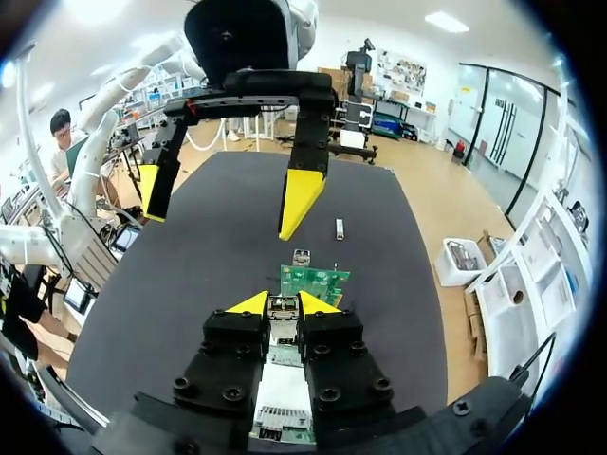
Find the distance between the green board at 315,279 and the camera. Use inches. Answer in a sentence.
That's 7.6 inches.
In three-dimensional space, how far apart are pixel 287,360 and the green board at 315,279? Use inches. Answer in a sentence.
The distance is about 3.8 inches.
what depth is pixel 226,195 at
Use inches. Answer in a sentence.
It's 20.0 inches away.
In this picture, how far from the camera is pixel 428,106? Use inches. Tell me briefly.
120.6 inches, roughly.
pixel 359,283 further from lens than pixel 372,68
No.
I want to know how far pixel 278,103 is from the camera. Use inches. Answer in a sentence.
Its depth is about 5.0 inches.
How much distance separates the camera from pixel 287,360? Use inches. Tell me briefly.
7.0 inches.
